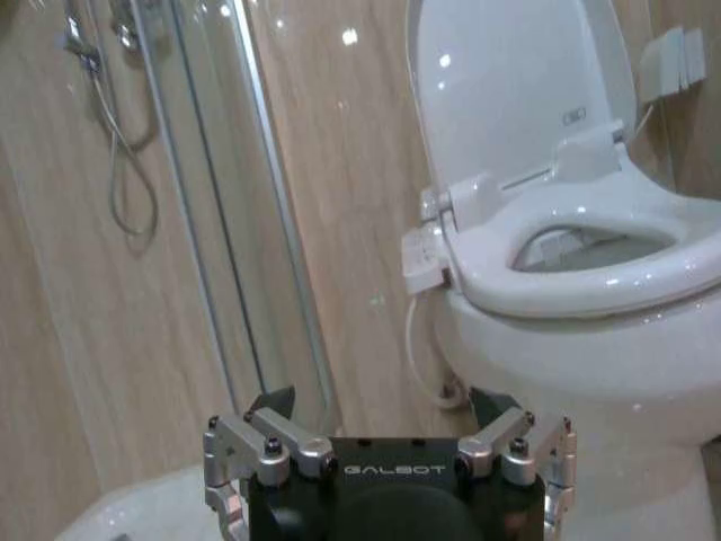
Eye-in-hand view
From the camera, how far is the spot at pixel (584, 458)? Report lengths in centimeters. 47.1 cm
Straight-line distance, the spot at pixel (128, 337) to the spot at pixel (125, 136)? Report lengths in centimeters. 46.7 cm
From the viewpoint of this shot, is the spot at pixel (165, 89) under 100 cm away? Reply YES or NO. YES
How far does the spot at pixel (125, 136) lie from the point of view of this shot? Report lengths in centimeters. 111.2 cm
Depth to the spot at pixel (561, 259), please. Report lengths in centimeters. 69.0 cm
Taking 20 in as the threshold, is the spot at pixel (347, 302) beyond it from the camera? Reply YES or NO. YES
